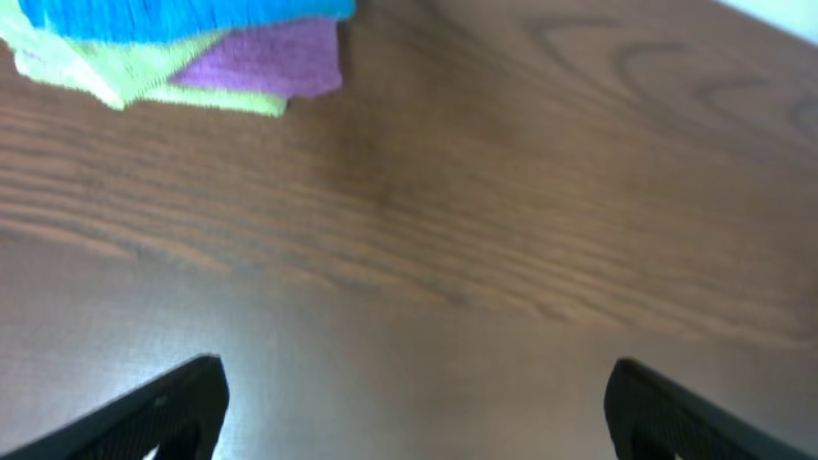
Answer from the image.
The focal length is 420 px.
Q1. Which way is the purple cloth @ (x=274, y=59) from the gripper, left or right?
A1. Left.

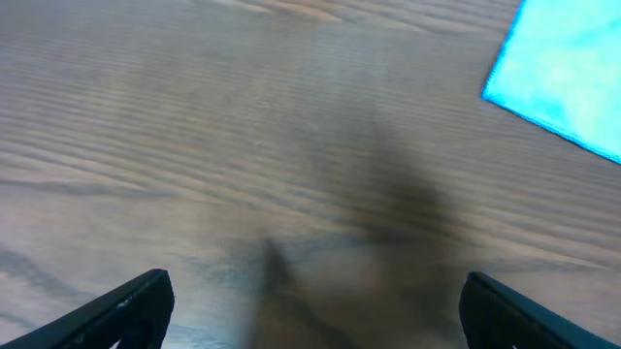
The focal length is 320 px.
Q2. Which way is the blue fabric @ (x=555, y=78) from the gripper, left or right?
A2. Right.

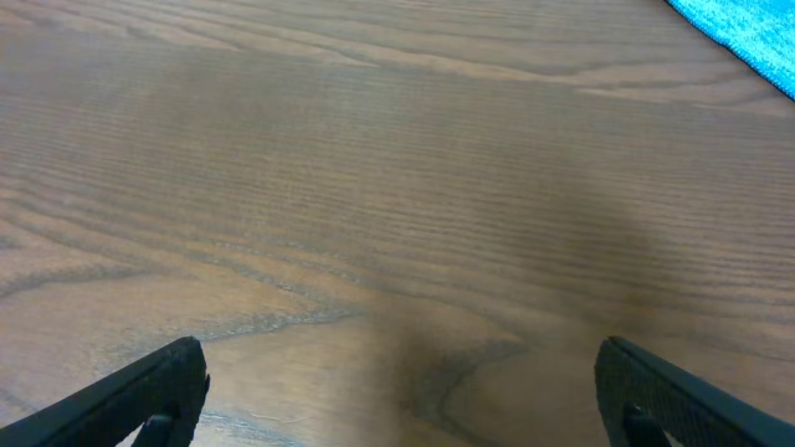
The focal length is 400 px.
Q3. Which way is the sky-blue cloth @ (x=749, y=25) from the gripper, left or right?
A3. Right.

